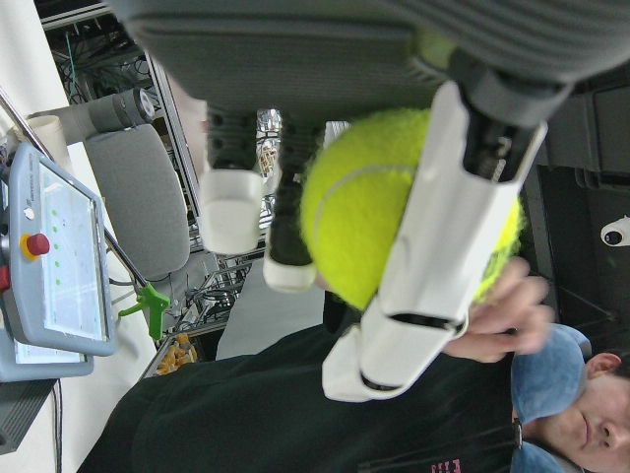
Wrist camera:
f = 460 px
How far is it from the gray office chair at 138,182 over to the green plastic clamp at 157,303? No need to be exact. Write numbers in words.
Four hundred fifty-four millimetres
